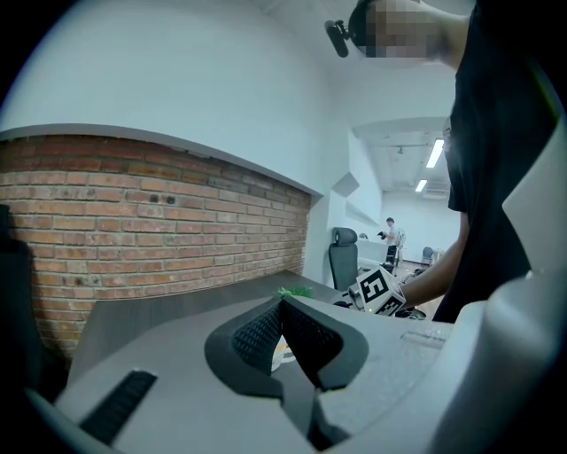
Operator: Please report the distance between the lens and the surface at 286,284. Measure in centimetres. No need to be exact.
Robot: Looking through the camera, the surface at 286,284 is about 82 centimetres away.
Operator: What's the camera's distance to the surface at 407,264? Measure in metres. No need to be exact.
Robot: The estimated depth of the surface at 407,264 from the camera is 3.65 metres.
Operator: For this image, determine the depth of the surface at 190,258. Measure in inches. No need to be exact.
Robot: The range from the camera to the surface at 190,258 is 22 inches.
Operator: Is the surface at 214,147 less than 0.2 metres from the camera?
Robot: no
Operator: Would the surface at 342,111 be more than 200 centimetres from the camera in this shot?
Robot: no
